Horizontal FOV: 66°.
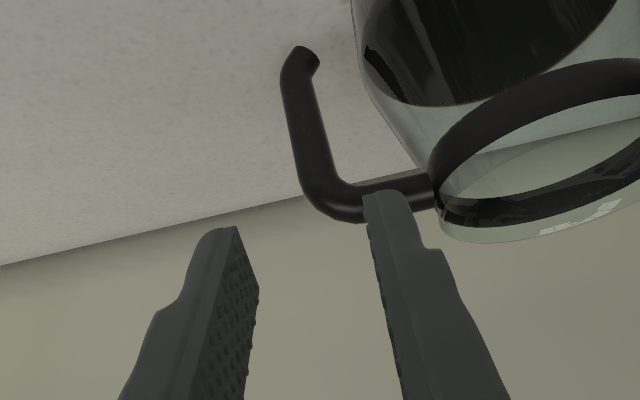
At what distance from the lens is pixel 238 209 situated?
1.478ft

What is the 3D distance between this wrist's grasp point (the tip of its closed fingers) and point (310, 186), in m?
0.065

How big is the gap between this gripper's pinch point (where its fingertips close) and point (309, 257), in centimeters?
27.9

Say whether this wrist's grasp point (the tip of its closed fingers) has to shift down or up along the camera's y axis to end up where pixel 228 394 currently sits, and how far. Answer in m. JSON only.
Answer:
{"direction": "down", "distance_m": 0.031}

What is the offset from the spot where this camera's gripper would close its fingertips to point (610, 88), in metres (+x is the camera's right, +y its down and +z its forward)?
(0.096, -0.042, 0.011)

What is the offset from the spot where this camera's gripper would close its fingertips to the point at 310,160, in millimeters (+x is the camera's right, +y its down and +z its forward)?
(-1, -24, 68)

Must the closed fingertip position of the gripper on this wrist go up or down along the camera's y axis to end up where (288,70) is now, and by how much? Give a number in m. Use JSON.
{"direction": "up", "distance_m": 0.069}

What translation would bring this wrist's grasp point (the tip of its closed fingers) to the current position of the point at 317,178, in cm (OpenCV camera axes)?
(0.2, -1.6, 6.3)

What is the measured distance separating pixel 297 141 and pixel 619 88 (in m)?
0.124

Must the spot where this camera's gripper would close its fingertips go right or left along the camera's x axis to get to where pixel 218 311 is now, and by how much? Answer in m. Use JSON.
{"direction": "left", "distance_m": 0.017}

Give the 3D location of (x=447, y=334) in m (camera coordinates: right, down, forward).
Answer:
(0.020, 0.021, 0.076)

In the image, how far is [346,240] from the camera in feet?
1.385

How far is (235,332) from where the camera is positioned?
110 mm

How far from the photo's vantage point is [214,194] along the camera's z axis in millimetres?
419

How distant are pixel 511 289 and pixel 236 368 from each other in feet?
1.067

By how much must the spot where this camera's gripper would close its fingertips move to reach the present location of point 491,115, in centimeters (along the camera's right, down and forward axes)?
(6.3, -3.6, 2.4)

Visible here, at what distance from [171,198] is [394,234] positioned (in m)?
0.337

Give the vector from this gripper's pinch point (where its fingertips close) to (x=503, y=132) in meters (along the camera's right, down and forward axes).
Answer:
(0.065, -0.029, 0.020)

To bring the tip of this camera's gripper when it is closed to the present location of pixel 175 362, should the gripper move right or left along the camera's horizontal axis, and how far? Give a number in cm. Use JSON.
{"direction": "left", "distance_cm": 2.2}

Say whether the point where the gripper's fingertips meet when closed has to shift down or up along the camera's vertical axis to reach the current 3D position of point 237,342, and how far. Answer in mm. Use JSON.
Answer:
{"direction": "down", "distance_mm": 25}
